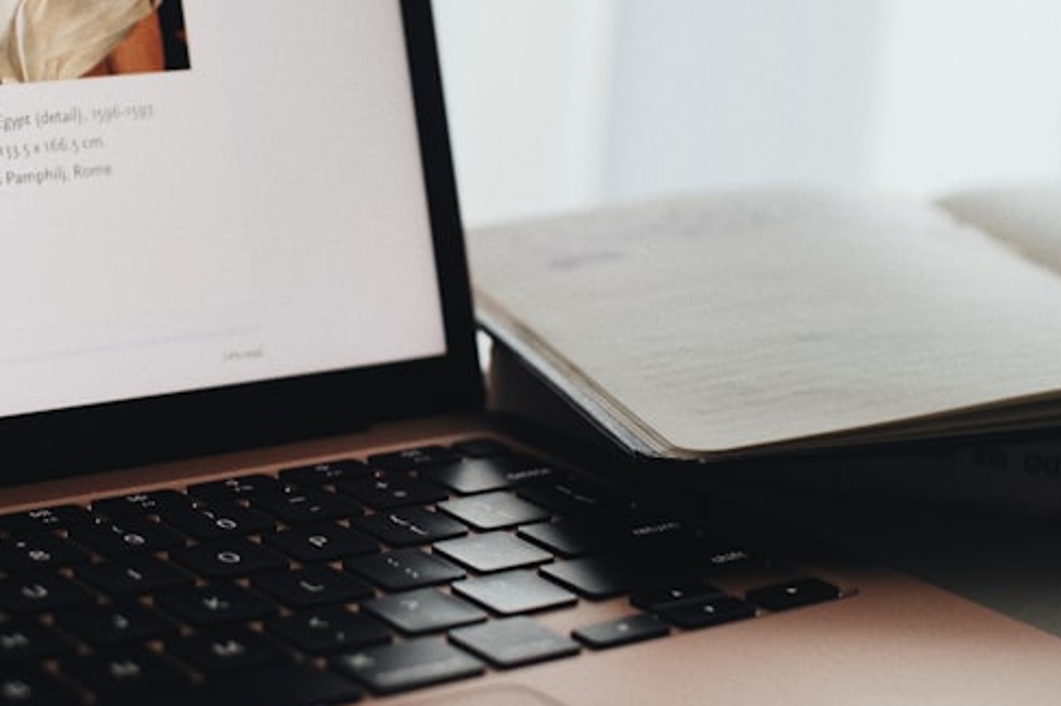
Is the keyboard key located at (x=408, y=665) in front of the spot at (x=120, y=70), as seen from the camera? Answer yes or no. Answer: Yes
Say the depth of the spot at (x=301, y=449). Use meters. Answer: 0.514 m
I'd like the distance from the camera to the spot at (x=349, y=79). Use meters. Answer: 0.525 m
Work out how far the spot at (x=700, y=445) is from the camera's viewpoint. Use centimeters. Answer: 47.2 cm
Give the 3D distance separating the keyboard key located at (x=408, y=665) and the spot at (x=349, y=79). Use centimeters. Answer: 16.0 cm
